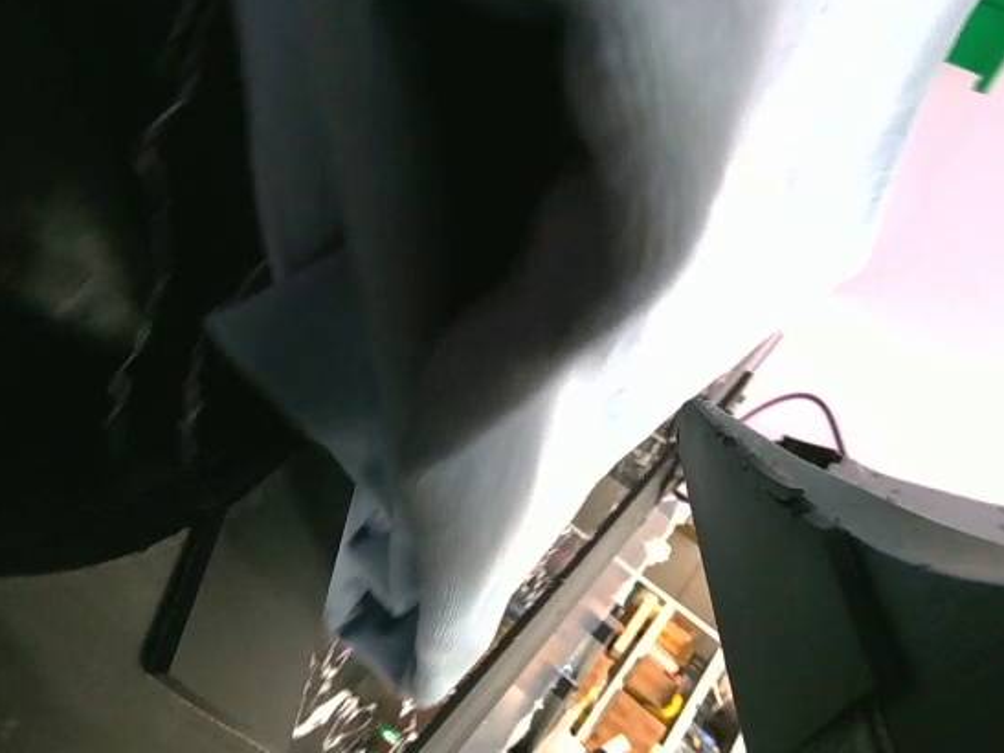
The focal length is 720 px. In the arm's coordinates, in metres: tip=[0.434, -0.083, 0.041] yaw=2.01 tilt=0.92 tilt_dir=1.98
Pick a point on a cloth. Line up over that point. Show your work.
Cloth: at (590, 111)
Going straight down, the gripper lands at: (417, 347)
Offset right in the picture ≈ -0.008 m, after correcting for the viewing angle (in raw pixels, the point is right of the landing spot)
Offset up in the picture ≈ 0.084 m
Picture right, in the arm's axes = (cos(yaw), sin(yaw)) = (cos(2.01), sin(2.01)) = (-0.425, 0.905)
Picture up, in the arm's axes = (-sin(yaw), cos(yaw)) = (-0.905, -0.425)
Move = offset right × picture right + offset up × picture up = -0.008 × (-0.425, 0.905) + 0.084 × (-0.905, -0.425) = (-0.073, -0.043) m
Goal = tip + move = (0.434, -0.083) + (-0.073, -0.043) = (0.361, -0.126) m
Distance to move = √((-0.073)² + (-0.043)²) = 0.085 m
Lined up before moving (within 0.02 m)? 0.085 ≥ 0.02, so no
